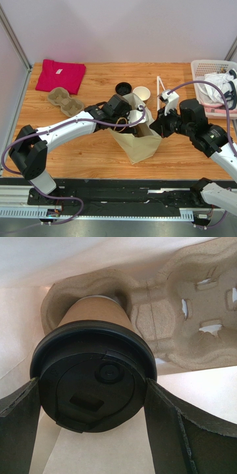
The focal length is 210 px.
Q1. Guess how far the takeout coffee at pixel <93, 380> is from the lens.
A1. 5.3in

